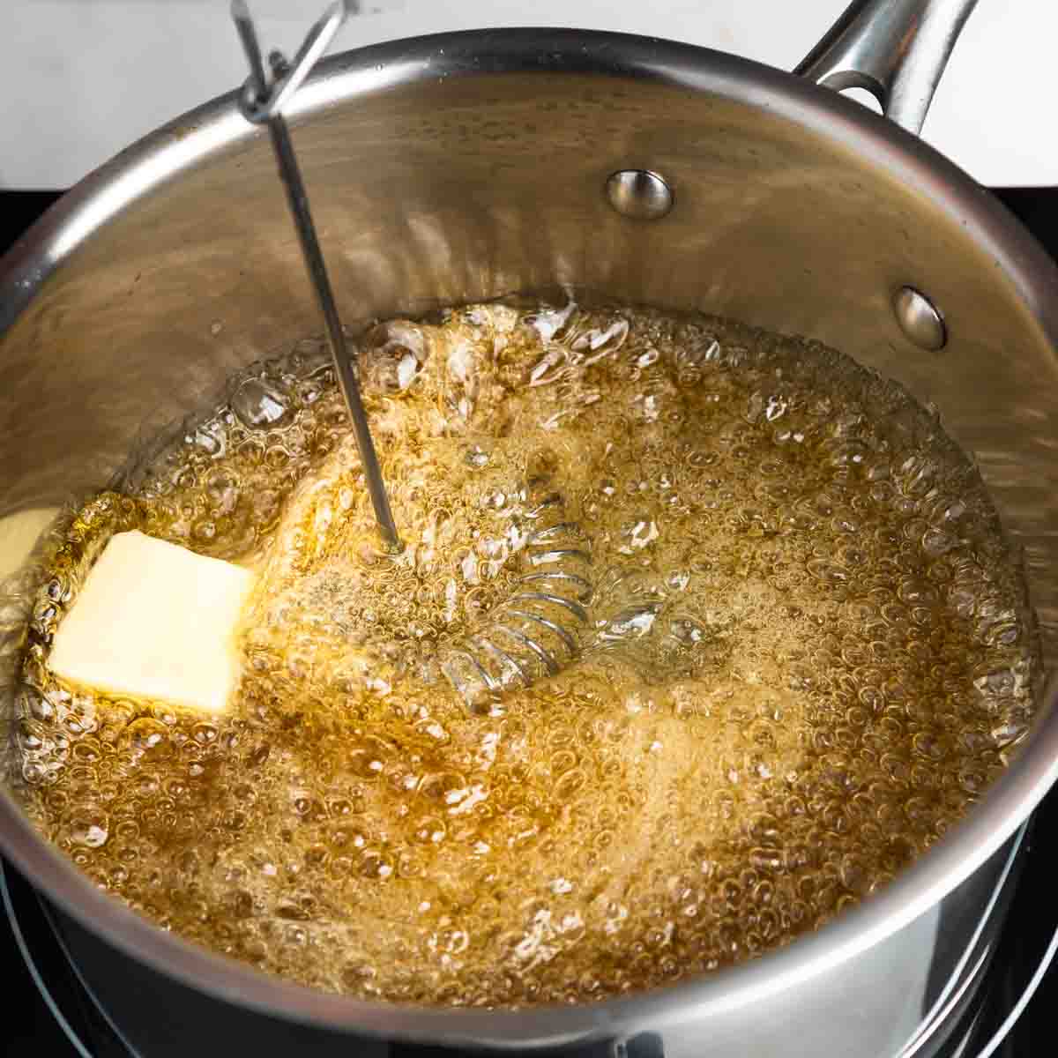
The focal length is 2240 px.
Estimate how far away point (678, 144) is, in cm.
38.5
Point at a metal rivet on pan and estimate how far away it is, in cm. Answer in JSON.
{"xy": [920, 318], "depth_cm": 38.7}
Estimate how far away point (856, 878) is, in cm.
34.8
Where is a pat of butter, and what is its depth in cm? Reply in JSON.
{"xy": [155, 625], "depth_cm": 37.7}
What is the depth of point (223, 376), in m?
0.42
